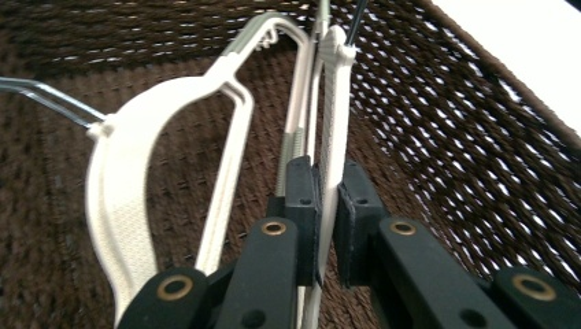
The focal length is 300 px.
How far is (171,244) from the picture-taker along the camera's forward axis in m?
0.196

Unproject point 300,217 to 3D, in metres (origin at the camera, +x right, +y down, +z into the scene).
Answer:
(0.003, 0.014, 0.079)

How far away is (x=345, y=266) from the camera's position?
0.081 metres

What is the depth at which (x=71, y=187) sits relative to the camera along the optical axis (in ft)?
0.658

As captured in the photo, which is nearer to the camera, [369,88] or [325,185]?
[325,185]

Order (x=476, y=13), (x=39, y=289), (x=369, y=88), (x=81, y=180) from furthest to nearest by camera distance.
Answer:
(x=476, y=13) > (x=369, y=88) > (x=81, y=180) > (x=39, y=289)

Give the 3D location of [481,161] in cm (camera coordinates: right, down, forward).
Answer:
(12.6, -0.2, 19.5)

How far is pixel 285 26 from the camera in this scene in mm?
299

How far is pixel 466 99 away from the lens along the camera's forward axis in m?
0.192

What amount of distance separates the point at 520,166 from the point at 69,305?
0.886 feet

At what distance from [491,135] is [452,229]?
8.4 cm

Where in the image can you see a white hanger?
(336,96)

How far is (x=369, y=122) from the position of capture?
0.923 ft

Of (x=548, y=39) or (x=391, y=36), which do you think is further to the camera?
(x=548, y=39)

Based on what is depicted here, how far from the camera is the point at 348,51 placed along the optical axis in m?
0.087

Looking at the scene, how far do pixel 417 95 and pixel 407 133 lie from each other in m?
0.033

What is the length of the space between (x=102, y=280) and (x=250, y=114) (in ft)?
0.530

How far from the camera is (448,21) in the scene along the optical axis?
0.615 ft
